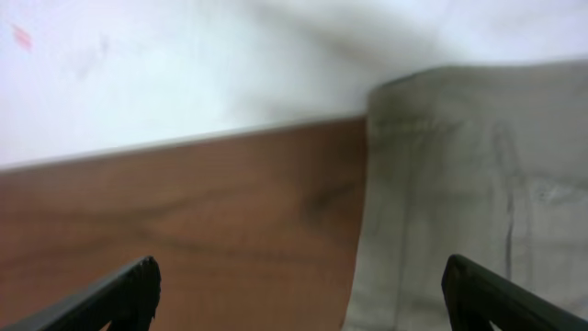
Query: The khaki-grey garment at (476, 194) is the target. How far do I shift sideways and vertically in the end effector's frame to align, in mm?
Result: 152 to the right; 59 down
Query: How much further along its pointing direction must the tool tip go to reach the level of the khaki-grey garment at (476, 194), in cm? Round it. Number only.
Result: 14
